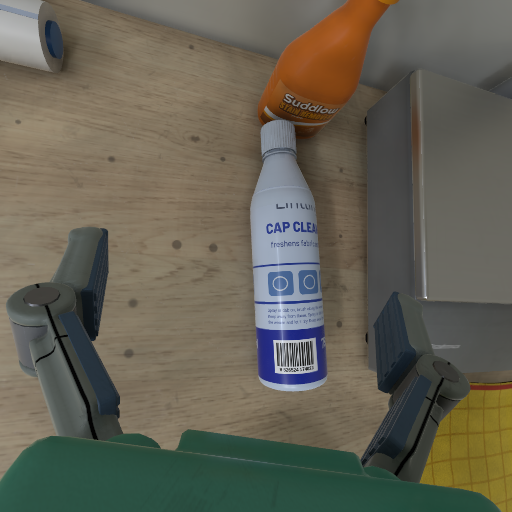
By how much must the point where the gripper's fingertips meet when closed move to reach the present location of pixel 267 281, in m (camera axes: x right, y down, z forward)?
(0.012, 0.012, 0.130)

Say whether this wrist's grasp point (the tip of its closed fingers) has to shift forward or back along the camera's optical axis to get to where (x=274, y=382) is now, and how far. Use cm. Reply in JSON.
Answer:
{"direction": "forward", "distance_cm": 12.0}

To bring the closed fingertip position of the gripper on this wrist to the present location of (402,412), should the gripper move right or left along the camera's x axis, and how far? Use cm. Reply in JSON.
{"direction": "right", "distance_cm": 3.9}

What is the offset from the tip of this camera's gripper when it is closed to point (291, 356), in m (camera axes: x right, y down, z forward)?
(0.033, 0.077, 0.117)

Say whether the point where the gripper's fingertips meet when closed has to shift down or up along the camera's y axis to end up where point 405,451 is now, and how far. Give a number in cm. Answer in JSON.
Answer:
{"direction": "down", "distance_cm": 3.3}

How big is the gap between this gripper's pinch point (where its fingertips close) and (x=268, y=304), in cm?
13.3

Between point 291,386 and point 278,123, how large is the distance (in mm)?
253

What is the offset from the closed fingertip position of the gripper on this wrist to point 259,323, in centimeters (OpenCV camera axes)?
(0.5, 5.3, 13.7)

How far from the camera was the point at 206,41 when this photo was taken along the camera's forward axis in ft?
1.053

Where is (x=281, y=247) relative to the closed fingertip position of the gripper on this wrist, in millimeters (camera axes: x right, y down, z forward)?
(25, -20, 126)

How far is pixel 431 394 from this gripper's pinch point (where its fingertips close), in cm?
7.6

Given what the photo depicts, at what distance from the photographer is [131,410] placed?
26.0cm

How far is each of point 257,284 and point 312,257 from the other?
0.059 metres

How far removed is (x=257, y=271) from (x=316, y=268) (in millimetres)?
57

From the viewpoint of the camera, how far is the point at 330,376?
0.323 m

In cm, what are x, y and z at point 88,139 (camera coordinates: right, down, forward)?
(-16.7, -11.6, 27.3)

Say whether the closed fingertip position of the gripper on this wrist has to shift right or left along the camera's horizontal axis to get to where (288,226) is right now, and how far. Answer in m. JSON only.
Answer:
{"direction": "right", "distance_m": 0.031}

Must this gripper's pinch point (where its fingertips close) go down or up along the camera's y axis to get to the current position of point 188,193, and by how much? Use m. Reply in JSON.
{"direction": "up", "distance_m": 0.079}

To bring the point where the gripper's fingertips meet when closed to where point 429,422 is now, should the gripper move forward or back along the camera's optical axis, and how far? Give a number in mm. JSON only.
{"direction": "back", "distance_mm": 50}

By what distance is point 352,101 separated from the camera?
0.374m
